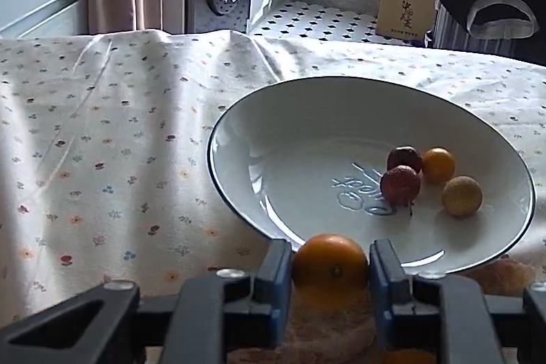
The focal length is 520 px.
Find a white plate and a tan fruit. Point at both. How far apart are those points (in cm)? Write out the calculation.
White plate: at (285, 184), depth ≈ 33.0 cm
Tan fruit: at (462, 195), depth ≈ 32.1 cm
Gap across the image ≈ 11.4 cm
Depth gap = 33.0 - 32.1 = 0.9 cm
Distance = √(gap across the image² + depth gap²) = √(11.4² + 0.9²) = 11.4 cm
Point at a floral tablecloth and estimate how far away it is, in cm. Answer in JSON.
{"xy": [29, 166], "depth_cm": 31.1}
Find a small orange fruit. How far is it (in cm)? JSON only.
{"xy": [438, 164], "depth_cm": 34.8}
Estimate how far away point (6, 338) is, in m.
0.066
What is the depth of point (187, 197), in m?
0.309
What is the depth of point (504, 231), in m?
0.287
